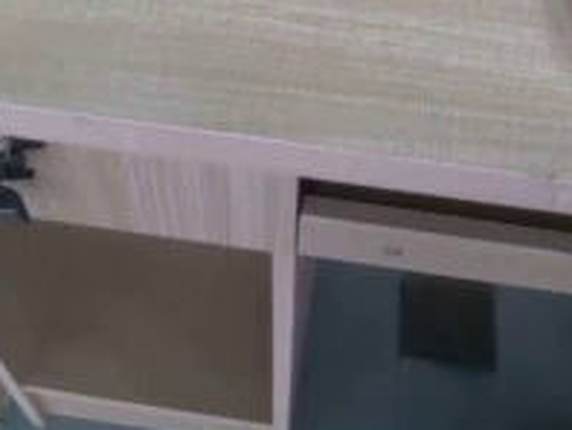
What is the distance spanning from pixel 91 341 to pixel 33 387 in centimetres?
7.3

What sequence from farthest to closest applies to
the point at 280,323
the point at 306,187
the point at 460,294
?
the point at 460,294 > the point at 280,323 > the point at 306,187

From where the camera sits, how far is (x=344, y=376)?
3.619 ft

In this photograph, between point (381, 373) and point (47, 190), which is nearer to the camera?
point (47, 190)

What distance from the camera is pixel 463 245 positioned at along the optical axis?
1.707 feet

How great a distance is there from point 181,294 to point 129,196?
0.506 meters

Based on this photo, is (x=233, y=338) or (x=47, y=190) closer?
(x=47, y=190)

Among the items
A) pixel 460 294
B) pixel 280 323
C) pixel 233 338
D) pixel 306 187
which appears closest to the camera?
pixel 306 187

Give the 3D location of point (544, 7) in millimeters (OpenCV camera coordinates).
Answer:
(132, -107, 482)

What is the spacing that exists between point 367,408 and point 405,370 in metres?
0.064

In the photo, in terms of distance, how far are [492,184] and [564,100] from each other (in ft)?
0.189

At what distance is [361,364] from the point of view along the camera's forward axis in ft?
3.647

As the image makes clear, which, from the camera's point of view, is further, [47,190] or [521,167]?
[47,190]

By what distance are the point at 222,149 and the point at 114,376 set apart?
0.585m

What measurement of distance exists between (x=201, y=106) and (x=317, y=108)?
0.179 feet

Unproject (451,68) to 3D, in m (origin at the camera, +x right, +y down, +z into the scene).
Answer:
(0.080, -0.072, 0.461)

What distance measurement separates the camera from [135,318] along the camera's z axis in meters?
1.002

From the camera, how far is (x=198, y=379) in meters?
0.980

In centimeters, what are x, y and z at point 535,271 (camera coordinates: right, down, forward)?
(14.2, 3.2, 54.6)

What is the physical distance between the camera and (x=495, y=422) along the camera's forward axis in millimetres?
1080

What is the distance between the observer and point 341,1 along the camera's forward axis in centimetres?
47.7

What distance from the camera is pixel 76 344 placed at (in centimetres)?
98.7

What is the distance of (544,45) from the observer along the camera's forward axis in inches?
18.53
